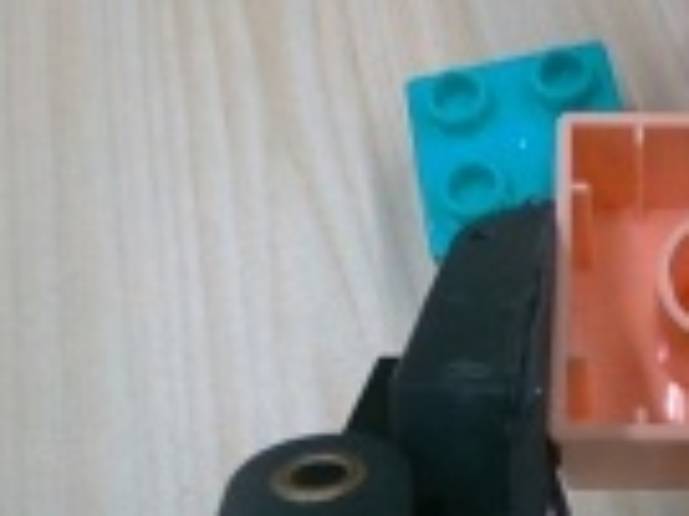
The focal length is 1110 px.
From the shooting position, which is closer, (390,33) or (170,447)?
(170,447)

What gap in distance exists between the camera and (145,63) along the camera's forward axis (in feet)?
0.692

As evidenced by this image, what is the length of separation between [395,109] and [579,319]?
100 millimetres

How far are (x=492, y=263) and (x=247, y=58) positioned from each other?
0.125 metres

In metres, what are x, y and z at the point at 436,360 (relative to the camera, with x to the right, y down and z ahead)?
(0.006, 0.007, 0.076)

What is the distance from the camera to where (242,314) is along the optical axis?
0.183 m

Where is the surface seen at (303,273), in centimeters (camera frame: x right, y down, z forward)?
(-0.5, 0.2, 18.3)

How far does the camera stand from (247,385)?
0.581 feet

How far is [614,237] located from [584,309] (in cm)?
1.0

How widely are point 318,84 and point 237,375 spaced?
5.4 cm

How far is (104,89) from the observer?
0.211 metres

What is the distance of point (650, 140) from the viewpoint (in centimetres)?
10.0

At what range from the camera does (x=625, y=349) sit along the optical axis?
98mm

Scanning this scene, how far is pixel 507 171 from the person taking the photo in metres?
0.160

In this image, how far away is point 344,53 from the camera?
7.93 inches

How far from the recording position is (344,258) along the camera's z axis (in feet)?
0.599

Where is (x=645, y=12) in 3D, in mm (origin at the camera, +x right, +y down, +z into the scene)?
(53, -43, 189)

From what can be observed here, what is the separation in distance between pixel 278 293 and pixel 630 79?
6.8 cm

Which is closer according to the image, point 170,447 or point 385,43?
point 170,447
